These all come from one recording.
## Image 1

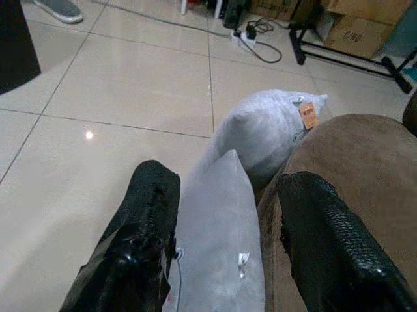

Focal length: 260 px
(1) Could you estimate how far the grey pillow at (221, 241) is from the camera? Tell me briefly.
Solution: Close to 29.2 cm.
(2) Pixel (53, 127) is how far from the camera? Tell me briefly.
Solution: Somewhere near 83.8 cm.
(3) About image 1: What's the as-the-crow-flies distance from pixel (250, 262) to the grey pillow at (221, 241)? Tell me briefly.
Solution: Estimated: 3.7 cm.
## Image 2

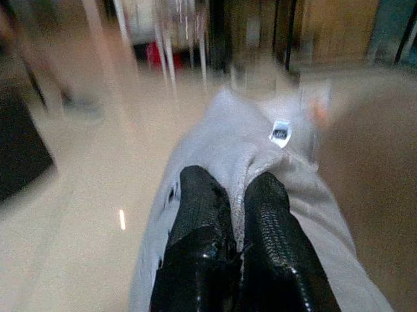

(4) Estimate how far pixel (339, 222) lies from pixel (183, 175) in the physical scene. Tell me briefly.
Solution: roughly 8.7 cm
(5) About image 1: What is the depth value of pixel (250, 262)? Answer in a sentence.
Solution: I'd estimate 28.0 cm.
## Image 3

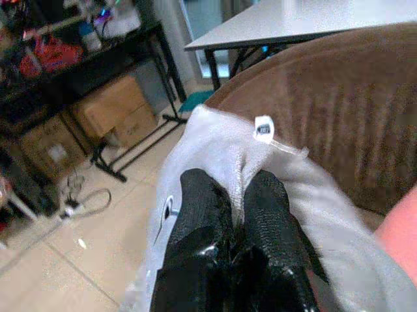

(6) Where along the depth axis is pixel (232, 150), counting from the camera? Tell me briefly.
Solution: About 9.7 cm.
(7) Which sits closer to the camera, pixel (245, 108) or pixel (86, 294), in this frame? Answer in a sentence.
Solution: Pixel (245, 108) is nearer.
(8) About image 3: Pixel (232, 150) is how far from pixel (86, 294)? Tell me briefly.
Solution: Estimated: 125.6 cm.
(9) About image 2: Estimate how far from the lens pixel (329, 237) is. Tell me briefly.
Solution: 11.2 cm.
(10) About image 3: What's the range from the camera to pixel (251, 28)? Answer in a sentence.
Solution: That's 90.0 cm.
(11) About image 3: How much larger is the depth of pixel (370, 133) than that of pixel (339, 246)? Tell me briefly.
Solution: By about 45.6 cm.
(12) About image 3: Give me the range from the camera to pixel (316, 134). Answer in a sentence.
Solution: It's roughly 61.7 cm from the lens.
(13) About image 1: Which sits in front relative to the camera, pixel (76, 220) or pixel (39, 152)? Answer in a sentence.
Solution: Pixel (76, 220) is in front.
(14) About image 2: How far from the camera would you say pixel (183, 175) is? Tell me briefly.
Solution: About 8.8 cm.
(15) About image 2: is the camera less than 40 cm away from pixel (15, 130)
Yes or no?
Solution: No.
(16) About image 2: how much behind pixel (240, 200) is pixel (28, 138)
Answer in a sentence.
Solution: That's about 80.2 cm.
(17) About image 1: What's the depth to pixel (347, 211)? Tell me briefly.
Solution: Somewhere near 7.1 cm.
